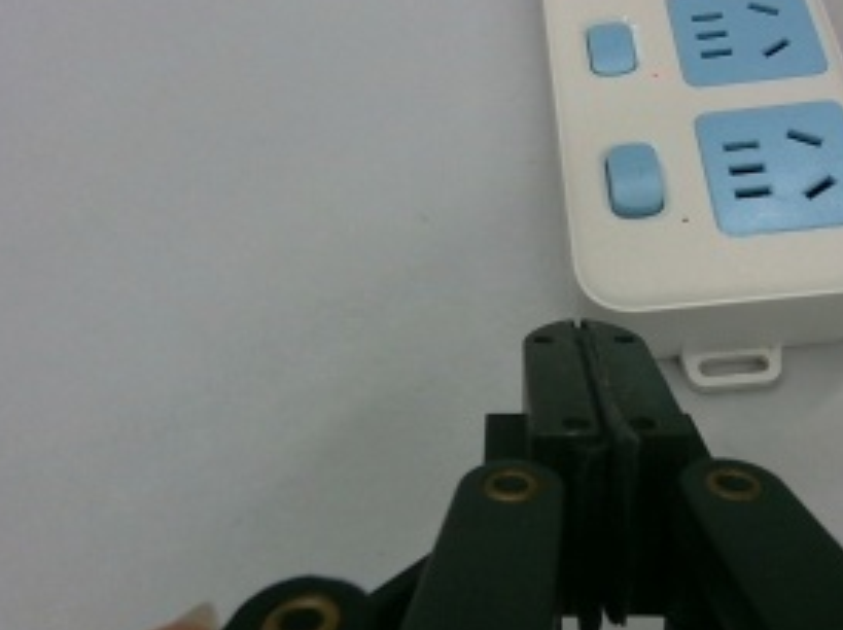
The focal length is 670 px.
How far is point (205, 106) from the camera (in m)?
0.21
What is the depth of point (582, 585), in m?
0.08
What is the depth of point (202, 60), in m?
0.22
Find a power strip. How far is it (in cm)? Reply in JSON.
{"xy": [739, 248], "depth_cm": 14.2}
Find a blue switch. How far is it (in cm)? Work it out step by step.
Pixel: (637, 186)
Edge pixels: (609, 180), (662, 180)
Span in the image = 662 - 609 = 53 px
Physical span ~ 1.2 cm
Depth = focal length * physical span / span in the image = 670 * 1.2 / 53 = 15.2 cm
